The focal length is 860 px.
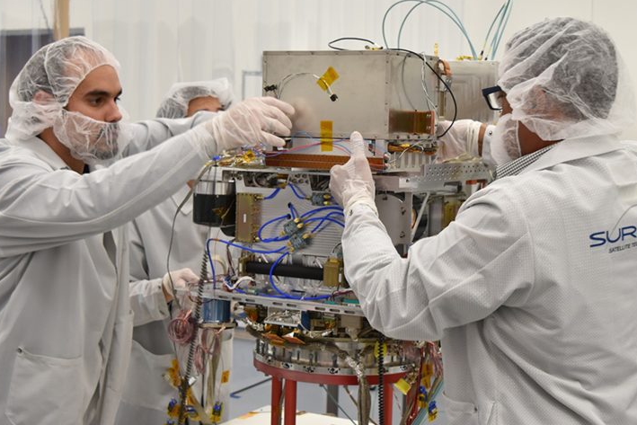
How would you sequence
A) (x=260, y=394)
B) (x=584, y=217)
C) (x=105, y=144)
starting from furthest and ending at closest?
(x=260, y=394) > (x=105, y=144) > (x=584, y=217)

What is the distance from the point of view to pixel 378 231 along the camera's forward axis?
155 centimetres

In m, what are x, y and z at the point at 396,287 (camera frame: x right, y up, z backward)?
(0.13, -0.13, -1.45)

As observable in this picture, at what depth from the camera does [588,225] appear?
4.53ft

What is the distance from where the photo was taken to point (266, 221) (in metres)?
1.78

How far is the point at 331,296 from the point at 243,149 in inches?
15.8

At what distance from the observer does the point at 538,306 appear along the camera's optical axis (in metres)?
1.38

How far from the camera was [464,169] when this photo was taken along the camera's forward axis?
6.97ft

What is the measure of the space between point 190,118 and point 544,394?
5.80ft

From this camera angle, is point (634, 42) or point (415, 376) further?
point (634, 42)

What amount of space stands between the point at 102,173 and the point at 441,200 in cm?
79

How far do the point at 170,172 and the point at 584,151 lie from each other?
0.83 metres

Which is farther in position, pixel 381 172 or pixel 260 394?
pixel 260 394

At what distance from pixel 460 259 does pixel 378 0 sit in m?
3.39

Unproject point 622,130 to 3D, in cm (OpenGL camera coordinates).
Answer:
(54, 14, -151)

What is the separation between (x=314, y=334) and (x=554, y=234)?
53cm

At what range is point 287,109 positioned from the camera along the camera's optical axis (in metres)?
1.70

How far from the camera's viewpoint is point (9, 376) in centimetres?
189

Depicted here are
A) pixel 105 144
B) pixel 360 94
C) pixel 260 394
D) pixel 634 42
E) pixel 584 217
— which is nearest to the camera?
pixel 584 217

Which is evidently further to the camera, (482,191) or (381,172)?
(381,172)

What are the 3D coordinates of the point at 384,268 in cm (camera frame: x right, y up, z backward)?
(11, -10, -148)

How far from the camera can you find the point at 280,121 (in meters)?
1.69

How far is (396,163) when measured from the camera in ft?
5.58
